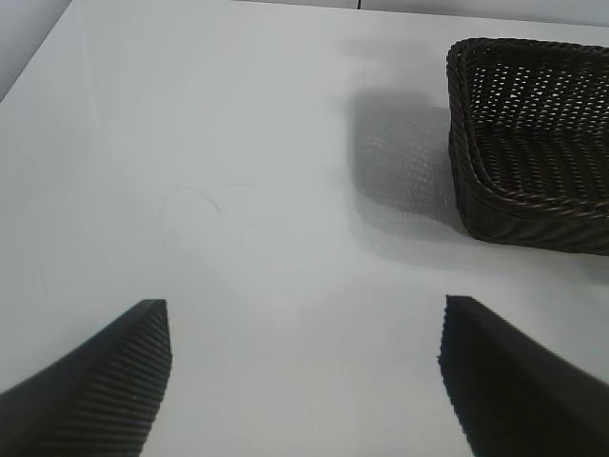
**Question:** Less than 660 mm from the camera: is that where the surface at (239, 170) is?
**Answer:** Yes

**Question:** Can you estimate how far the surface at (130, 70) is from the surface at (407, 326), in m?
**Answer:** 0.406 m

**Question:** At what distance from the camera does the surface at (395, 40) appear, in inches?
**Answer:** 24.4 in

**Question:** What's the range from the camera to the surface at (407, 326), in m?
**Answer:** 0.380 m

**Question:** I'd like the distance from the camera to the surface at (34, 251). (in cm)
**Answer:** 39.7 cm

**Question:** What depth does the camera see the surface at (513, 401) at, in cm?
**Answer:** 9.2 cm

